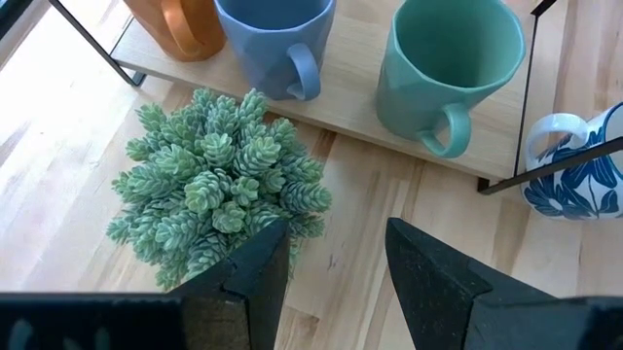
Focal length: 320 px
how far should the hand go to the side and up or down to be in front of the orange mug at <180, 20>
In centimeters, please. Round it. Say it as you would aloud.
eleven centimetres left, eight centimetres up
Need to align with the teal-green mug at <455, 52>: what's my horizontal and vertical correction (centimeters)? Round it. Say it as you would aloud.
eleven centimetres right, six centimetres up
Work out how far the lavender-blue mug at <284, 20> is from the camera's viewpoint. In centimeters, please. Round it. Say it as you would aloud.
twenty-nine centimetres
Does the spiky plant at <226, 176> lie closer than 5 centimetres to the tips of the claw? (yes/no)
no
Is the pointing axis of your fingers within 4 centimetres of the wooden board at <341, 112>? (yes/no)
yes
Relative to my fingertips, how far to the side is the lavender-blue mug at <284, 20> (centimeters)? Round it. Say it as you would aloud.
four centimetres left
